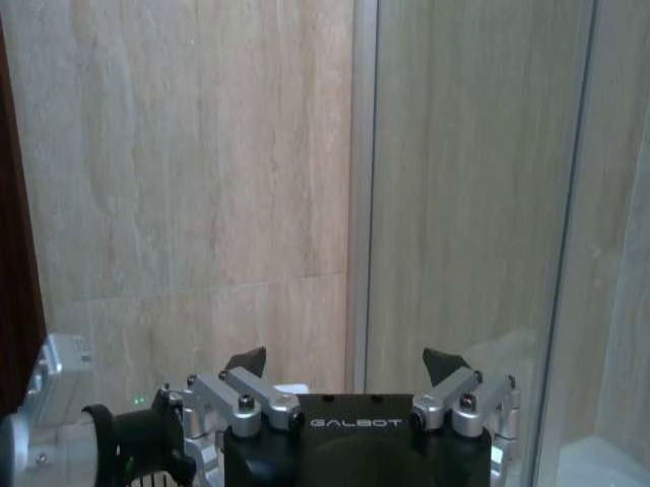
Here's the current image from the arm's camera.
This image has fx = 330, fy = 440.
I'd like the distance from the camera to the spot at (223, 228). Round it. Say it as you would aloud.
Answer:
Fifty-six centimetres.
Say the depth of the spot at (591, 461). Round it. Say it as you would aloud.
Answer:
Twenty-six centimetres.
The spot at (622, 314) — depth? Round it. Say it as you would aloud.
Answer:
Twenty-five centimetres.
